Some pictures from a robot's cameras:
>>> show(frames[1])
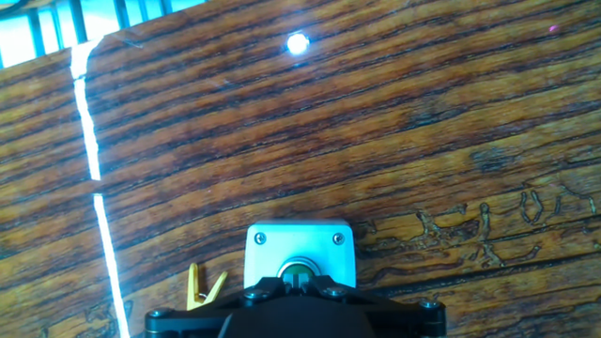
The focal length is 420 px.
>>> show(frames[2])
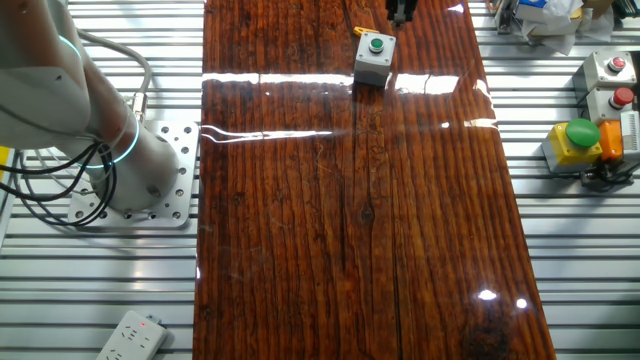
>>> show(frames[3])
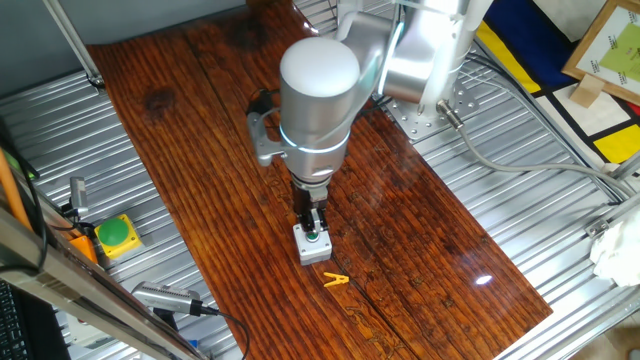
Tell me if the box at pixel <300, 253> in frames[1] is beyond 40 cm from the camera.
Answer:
No
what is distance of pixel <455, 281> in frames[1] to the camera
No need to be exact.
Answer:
About 35 cm
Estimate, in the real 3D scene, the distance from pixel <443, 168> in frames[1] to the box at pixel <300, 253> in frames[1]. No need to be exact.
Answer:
About 15 cm
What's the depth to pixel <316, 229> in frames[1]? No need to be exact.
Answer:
About 28 cm
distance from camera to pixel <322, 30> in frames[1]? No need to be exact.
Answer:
About 37 cm
